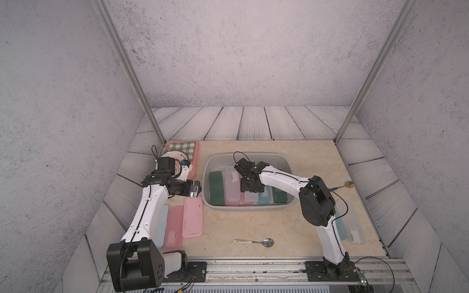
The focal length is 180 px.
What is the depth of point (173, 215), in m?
0.886
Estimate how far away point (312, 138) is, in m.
1.272
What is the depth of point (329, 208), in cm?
56.9
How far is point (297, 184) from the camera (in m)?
0.571
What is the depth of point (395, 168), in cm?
81.3
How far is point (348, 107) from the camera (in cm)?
108.2
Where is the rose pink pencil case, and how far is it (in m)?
(173, 237), 0.824 m
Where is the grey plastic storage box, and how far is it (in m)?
(219, 187), 0.965 m
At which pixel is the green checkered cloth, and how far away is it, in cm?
(187, 147), 118.5 cm
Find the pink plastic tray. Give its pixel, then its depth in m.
(194, 163), 1.110 m
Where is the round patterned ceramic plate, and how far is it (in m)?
(178, 156), 1.121 m
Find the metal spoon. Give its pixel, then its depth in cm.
(268, 242), 79.6 cm
